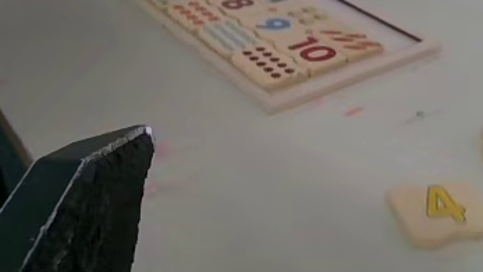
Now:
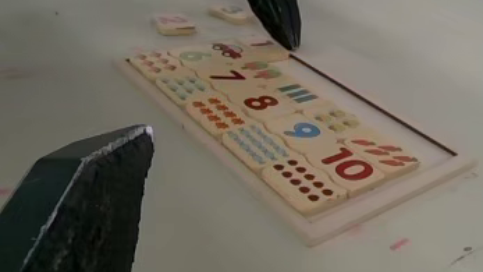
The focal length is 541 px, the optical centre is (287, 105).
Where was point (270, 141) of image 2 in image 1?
[242, 33]
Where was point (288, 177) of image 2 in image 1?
[255, 61]
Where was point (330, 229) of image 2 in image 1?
[291, 100]
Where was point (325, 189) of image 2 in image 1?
[287, 68]
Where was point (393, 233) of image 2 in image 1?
[349, 102]
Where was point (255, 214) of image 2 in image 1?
[223, 90]
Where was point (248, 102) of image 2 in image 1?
[225, 3]
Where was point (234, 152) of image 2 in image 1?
[208, 44]
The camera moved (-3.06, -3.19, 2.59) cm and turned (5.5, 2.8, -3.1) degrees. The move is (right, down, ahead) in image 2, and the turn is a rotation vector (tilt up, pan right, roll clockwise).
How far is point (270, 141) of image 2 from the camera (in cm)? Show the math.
In image 1: (242, 33)
Lens distortion: small
With the camera's turn undone = (242, 33) rotated by (-5.5, -2.8, 3.1) degrees = (218, 82)
Shift in y = 82 - 141 = -59 px
Pixels from centre = 82 - 105 = -23 px
Depth = (focal length * move down - pixels from centre * move ahead) / shift = (541 * (-3.19) - (-23) * 2.59) / (-59) = (-1725.79 - (-59.57)) / (-59) = -1666.22 / (-59) = 28.2 cm
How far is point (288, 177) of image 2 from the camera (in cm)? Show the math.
In image 1: (255, 61)
Lens distortion: small
With the camera's turn undone = (255, 61) rotated by (-5.5, -2.8, 3.1) degrees = (230, 111)
Shift in y = 111 - 177 = -66 px
Pixels from centre = 111 - 105 = 6 px
Depth = (focal length * move down - pixels from centre * move ahead) / shift = (541 * (-3.19) - 6 * 2.59) / (-66) = (-1725.79 - 15.54) / (-66) = -1741.33 / (-66) = 26.4 cm
